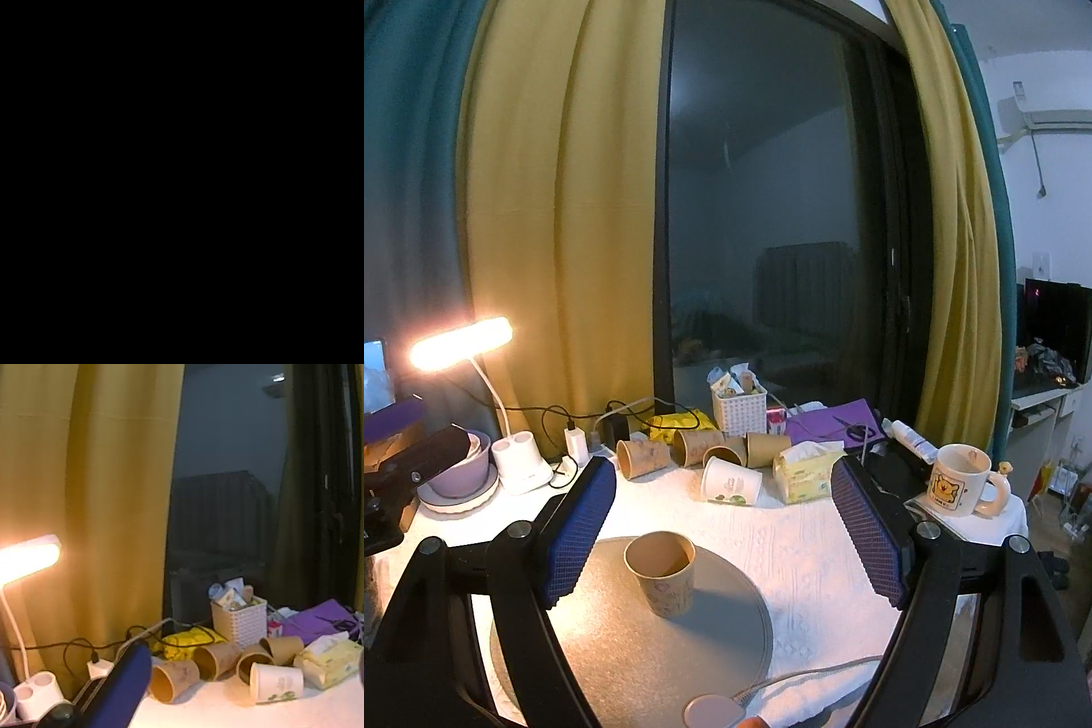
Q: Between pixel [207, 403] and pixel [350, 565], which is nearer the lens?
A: pixel [207, 403]
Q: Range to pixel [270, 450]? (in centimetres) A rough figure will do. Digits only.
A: 118
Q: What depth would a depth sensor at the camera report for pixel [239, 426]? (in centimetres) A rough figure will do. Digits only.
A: 104
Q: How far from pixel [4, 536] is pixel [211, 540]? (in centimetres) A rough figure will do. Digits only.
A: 66
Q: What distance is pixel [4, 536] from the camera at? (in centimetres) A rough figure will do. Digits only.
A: 40
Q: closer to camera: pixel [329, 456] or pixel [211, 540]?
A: pixel [211, 540]
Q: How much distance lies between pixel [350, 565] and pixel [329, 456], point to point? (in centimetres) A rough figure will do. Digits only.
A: 46
